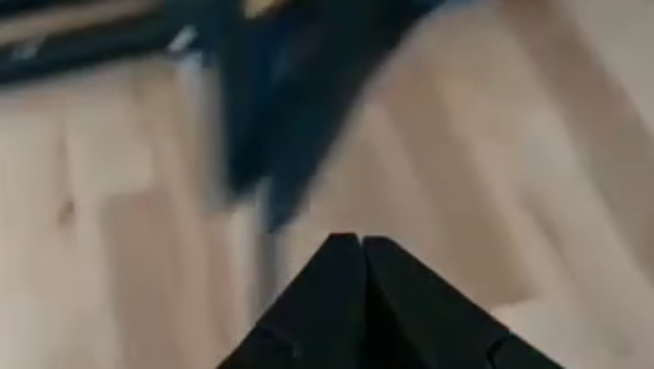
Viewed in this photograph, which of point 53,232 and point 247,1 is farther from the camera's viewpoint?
point 53,232

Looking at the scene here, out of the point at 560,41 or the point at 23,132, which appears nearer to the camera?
the point at 23,132

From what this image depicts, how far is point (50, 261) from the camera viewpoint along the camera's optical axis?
1.192 ft

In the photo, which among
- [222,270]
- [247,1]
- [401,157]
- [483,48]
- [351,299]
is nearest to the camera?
[351,299]

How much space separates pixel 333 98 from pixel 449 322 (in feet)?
0.186

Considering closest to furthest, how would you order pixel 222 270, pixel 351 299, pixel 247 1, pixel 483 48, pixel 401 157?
pixel 351 299
pixel 247 1
pixel 222 270
pixel 401 157
pixel 483 48

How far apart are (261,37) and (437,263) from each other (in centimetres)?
25.7

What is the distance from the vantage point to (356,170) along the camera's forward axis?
0.391 meters

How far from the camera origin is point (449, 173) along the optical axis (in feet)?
1.286

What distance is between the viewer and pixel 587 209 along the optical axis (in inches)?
15.03

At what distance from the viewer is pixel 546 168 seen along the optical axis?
393 mm

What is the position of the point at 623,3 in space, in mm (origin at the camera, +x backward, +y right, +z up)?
(-454, 182, 112)

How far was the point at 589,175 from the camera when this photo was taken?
392mm

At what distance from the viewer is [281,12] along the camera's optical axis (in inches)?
4.98

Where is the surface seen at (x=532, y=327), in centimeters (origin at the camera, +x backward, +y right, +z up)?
(-35.0, 9.6, -6.6)

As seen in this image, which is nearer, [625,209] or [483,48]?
[625,209]

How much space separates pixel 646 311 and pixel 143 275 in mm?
242

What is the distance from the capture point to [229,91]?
0.124 metres

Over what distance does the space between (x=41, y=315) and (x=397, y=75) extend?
9.08 inches

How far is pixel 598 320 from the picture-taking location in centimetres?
35.1

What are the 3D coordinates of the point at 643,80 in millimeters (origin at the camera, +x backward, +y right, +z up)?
(-424, 181, 60)

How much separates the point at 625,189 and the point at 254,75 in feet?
1.027

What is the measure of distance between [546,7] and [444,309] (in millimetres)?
410
